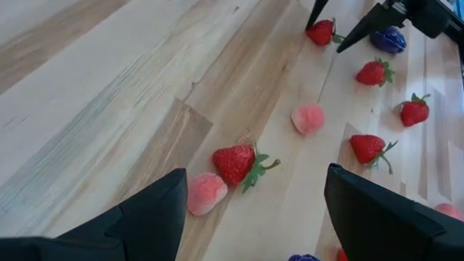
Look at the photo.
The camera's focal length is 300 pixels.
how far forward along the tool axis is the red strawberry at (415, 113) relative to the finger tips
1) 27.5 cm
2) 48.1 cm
1
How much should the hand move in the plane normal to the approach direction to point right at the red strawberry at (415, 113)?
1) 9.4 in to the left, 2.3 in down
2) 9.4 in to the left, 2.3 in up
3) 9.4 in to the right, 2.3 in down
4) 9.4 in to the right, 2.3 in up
3
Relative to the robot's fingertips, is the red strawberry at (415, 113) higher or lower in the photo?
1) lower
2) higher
2
